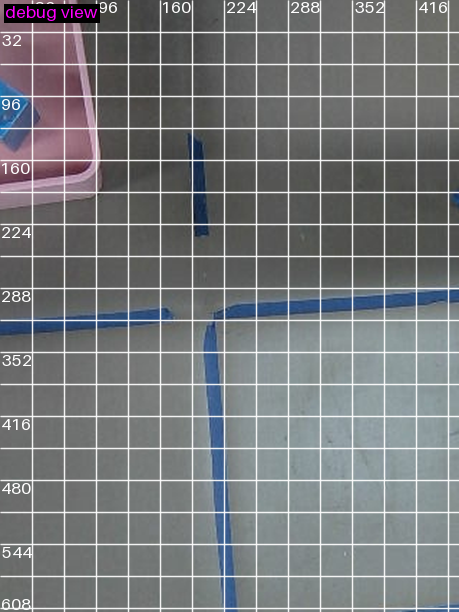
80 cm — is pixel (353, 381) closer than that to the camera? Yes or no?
Yes
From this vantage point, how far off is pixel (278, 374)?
48.6 cm
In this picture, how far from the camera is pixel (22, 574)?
47.0 cm
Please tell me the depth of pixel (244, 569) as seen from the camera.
48.3 cm
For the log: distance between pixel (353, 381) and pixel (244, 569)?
15.8 cm
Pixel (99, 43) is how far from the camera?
47.6 cm
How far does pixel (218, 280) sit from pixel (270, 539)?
19.3 cm
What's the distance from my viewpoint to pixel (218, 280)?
48.2 cm
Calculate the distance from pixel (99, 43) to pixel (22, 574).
37.5 cm
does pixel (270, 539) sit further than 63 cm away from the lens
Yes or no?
No
